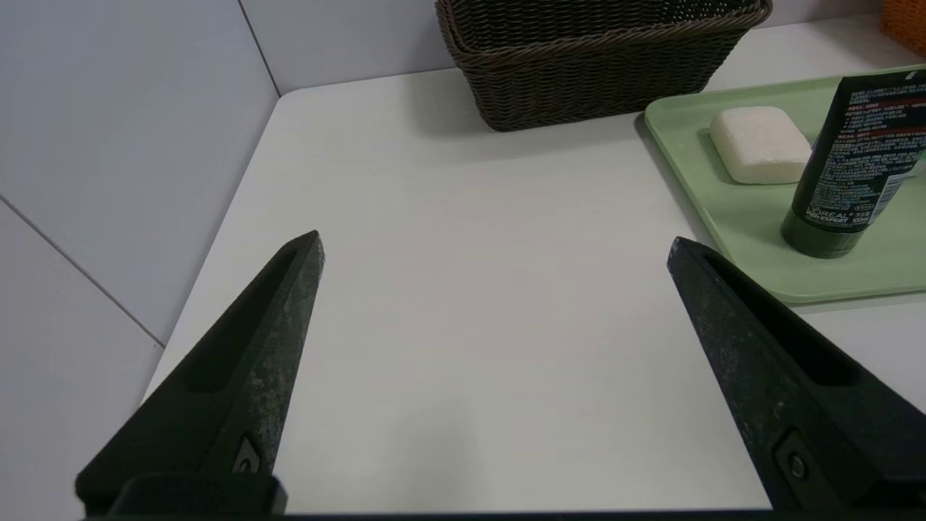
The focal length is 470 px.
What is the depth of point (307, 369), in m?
0.325
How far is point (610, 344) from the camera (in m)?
0.308
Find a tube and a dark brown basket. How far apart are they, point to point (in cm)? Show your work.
Tube: pixel (869, 147), depth ≈ 28.1 cm
Dark brown basket: pixel (564, 60), depth ≈ 41.6 cm
Difference across the image ≈ 19.2 cm
Depth difference = 41.6 − 28.1 = 13.5 cm
Distance = √(difference across the image² + depth difference²) = √(19.2² + 13.5²) = 23.5 cm
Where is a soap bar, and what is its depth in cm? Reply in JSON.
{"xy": [760, 142], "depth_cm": 38.8}
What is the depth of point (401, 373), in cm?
31.3
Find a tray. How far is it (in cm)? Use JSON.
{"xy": [741, 208], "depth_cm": 37.5}
